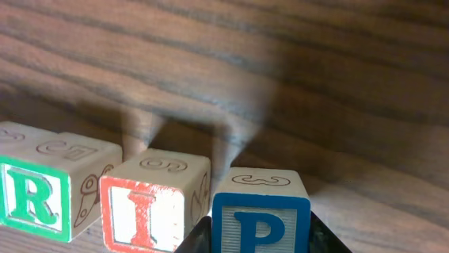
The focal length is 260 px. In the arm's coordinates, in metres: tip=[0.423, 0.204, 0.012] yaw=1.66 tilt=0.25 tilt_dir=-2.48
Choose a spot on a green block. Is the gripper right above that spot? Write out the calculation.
Green block: at (34, 183)
Spot straight below the gripper: (250, 235)
Gap right in the image ≈ -0.074 m
Gap up in the image ≈ 0.021 m
Image right, in the arm's axes = (cos(yaw), sin(yaw)) = (cos(1.66), sin(1.66)) = (-0.089, 0.996)
Image up, in the arm's axes = (-sin(yaw), cos(yaw)) = (-0.996, -0.089)
Move = gap right · image right + gap up · image up = -0.074 · (-0.089, 0.996) + 0.021 · (-0.996, -0.089) = (-0.014, -0.076) m
New position = tip + move = (0.423, 0.204) + (-0.014, -0.076) = (0.409, 0.128) m
Length of the move = √((-0.014)² + (-0.076)²) = 0.077 m
Lined up (within 0.02 m)? 0.077 ≥ 0.02, so no
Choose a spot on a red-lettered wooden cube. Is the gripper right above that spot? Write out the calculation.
Red-lettered wooden cube: at (155, 187)
Spot straight below the gripper: (250, 235)
Gap right in the image ≈ -0.029 m
Gap up in the image ≈ 0.023 m
Image right, in the arm's axes = (cos(yaw), sin(yaw)) = (cos(1.66), sin(1.66)) = (-0.089, 0.996)
Image up, in the arm's axes = (-sin(yaw), cos(yaw)) = (-0.996, -0.089)
Move = gap right · image right + gap up · image up = -0.029 · (-0.089, 0.996) + 0.023 · (-0.996, -0.089) = (-0.020, -0.031) m
New position = tip + move = (0.423, 0.204) + (-0.020, -0.031) = (0.403, 0.173) m
Length of the move = √((-0.020)² + (-0.031)²) = 0.037 m
Lined up (within 0.02 m)? 0.037 ≥ 0.02, so no
